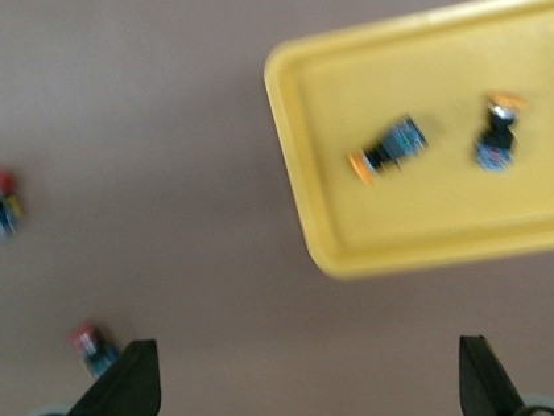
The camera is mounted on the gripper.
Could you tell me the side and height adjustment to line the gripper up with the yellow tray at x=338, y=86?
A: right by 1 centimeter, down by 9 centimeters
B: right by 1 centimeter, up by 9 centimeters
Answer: B
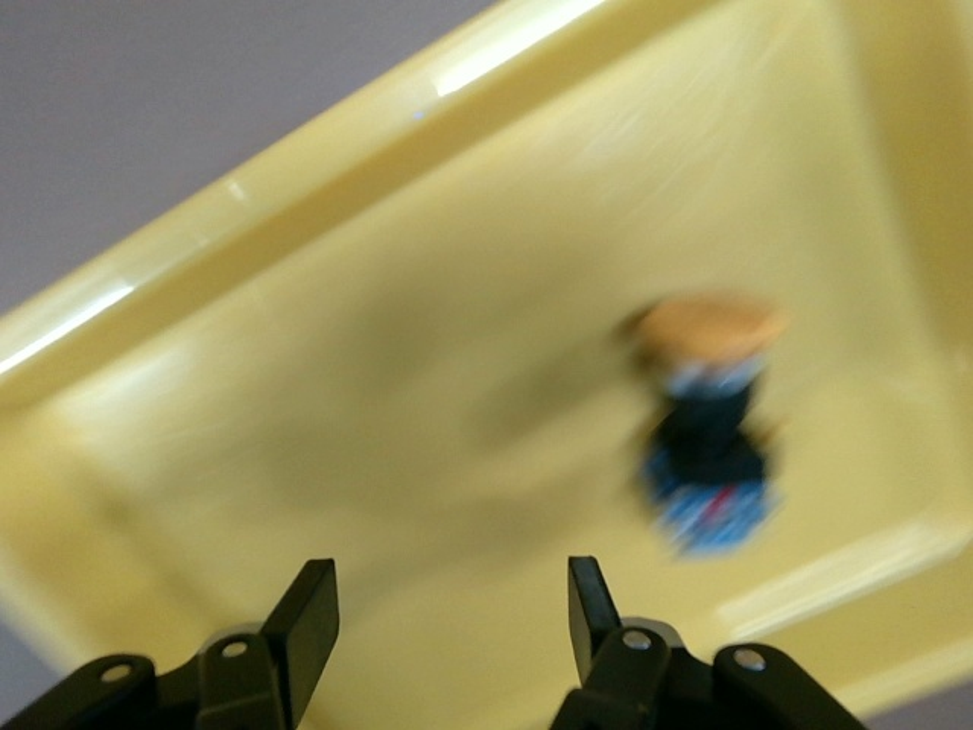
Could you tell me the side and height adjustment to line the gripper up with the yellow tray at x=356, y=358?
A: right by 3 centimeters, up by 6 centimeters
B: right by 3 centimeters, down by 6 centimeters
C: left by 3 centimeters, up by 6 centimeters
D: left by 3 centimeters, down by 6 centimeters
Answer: C
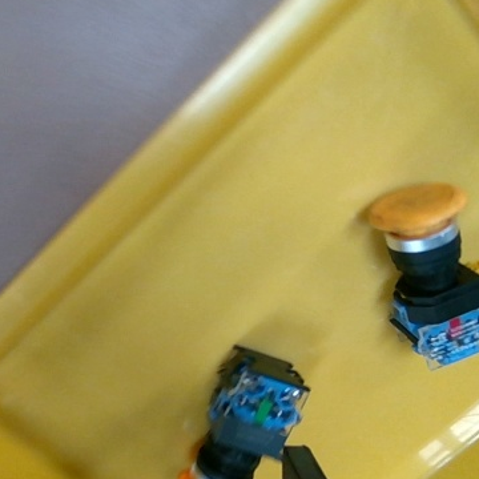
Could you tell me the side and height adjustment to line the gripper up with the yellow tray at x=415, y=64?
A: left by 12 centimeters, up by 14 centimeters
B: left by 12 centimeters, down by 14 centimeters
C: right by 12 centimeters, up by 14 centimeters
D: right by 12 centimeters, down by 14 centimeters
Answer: C
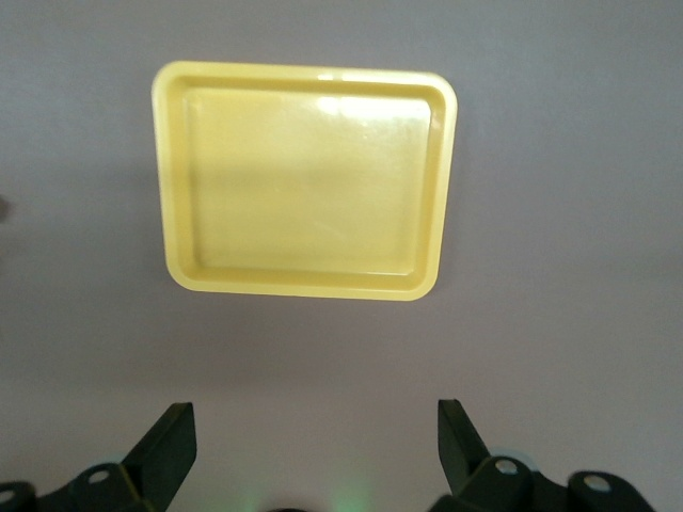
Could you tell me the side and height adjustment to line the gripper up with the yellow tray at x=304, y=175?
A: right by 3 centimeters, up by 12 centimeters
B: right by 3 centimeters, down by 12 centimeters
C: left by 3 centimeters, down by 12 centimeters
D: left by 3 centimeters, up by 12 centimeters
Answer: D
